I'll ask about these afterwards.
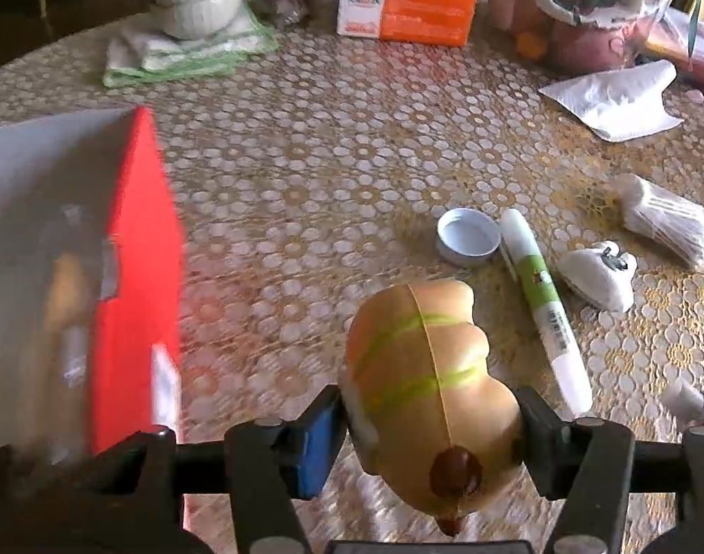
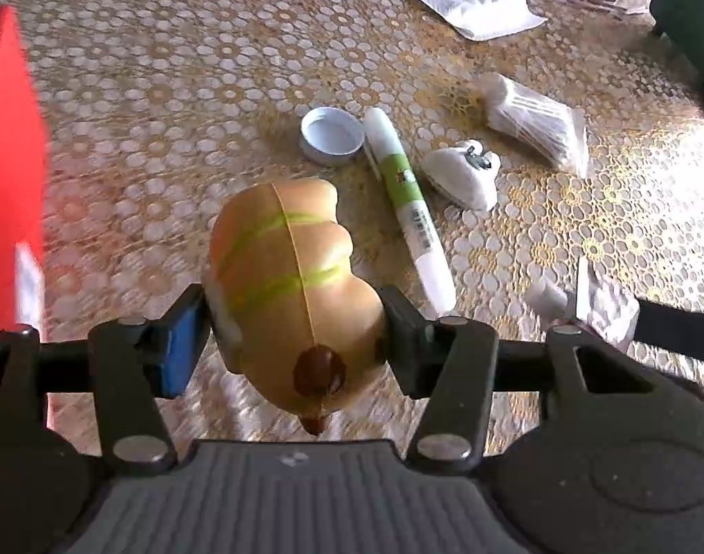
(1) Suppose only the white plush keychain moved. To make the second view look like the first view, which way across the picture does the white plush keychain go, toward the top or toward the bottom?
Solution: toward the bottom
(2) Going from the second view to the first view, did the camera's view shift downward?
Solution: no
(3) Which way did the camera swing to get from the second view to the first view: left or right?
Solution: left
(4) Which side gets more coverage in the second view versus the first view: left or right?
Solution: right
